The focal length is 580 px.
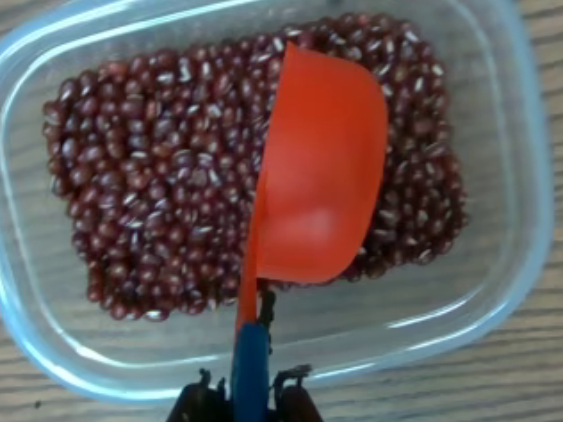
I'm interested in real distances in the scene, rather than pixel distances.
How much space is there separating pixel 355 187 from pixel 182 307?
3.95 inches

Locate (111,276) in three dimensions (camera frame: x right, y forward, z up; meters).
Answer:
(-0.059, 0.200, -0.023)

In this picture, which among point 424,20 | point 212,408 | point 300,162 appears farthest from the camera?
point 424,20

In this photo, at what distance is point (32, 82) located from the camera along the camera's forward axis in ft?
0.538

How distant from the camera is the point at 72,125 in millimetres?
186

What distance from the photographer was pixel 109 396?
16.7 cm

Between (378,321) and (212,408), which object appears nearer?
(212,408)

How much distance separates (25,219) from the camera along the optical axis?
9.20 inches

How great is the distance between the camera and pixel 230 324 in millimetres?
240

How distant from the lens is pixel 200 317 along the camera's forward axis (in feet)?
0.787

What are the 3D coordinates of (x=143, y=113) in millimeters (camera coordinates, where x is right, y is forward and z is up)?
(-46, 189, 32)

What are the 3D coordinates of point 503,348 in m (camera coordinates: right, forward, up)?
(0.091, 0.241, -0.056)

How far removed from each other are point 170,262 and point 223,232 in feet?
0.071

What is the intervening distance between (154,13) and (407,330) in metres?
0.114

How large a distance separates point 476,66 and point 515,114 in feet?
0.068

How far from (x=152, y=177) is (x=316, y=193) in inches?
3.33

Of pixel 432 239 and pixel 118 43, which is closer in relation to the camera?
pixel 118 43

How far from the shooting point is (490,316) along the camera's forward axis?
0.162 meters

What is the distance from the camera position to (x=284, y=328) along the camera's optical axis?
9.44 inches

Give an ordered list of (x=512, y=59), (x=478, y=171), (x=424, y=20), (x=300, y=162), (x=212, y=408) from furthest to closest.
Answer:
1. (x=478, y=171)
2. (x=424, y=20)
3. (x=512, y=59)
4. (x=300, y=162)
5. (x=212, y=408)

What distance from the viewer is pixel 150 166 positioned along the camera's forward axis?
0.193 m

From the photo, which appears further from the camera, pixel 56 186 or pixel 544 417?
pixel 544 417

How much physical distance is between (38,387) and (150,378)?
10.5 centimetres
